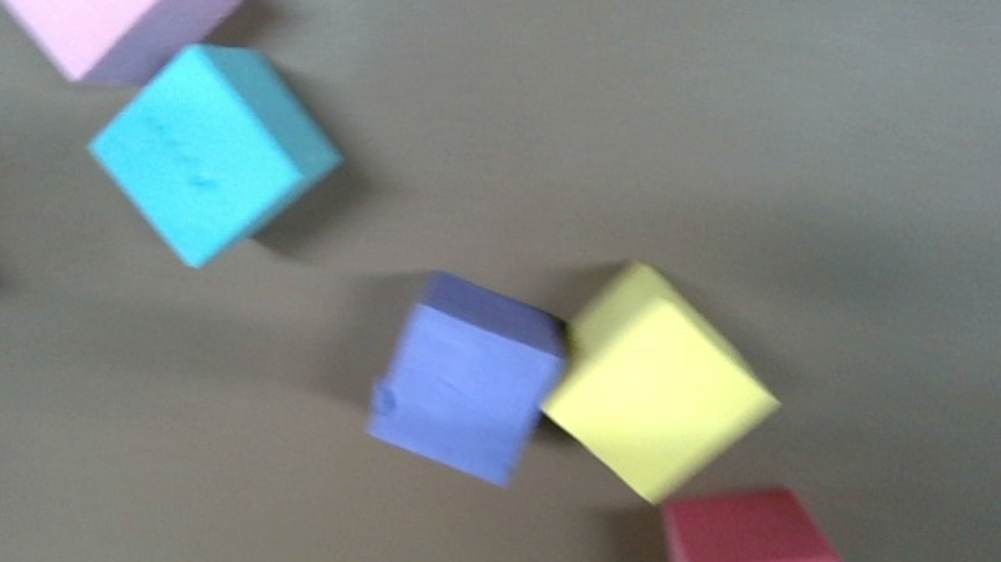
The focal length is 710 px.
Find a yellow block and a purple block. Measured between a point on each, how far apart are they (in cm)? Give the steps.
Yellow block: at (657, 394), depth ≈ 27.1 cm
Purple block: at (479, 361), depth ≈ 27.4 cm
Difference in the image plane ≈ 7.0 cm
Depth difference = 27.4 − 27.1 = 0.3 cm
Straight-line distance = √(difference in the image plane² + depth difference²) = √(7.0² + 0.3²) = 7.0 cm
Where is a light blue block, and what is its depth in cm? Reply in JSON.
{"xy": [216, 147], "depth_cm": 25.7}
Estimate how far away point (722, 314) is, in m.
0.317
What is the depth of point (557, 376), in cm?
27.4
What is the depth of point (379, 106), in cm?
30.4
